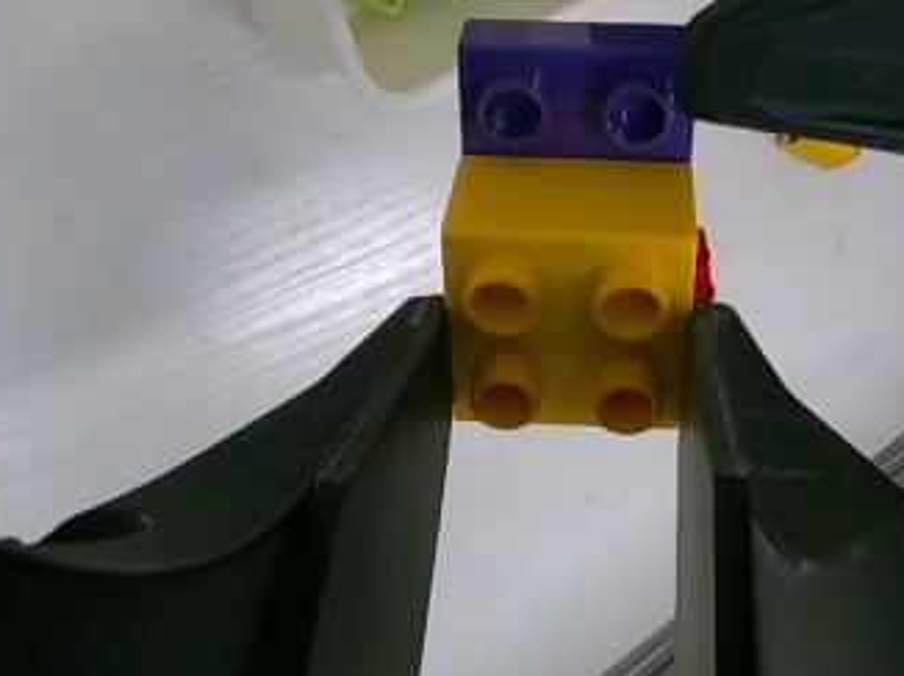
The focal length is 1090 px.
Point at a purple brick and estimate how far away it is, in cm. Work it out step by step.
Pixel: (550, 90)
Opposite edges: (573, 155), (578, 22)
Span in the image = √((578 − 573)² + (155 − 22)²) = 133 px
True span ≈ 1.8 cm
Depth = focal length × true span / span in the image = 1090 × 1.8 / 133 = 14.8 cm
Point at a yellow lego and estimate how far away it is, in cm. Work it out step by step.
Pixel: (569, 253)
Opposite edges: (561, 422), (573, 159)
Span in the image = √((573 − 561)² + (422 − 159)²) = 263 px
True span ≈ 3.5 cm
Depth = focal length × true span / span in the image = 1090 × 3.5 / 263 = 14.5 cm
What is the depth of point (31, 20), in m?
0.255
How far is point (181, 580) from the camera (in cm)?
4.3
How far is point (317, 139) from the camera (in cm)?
31.2
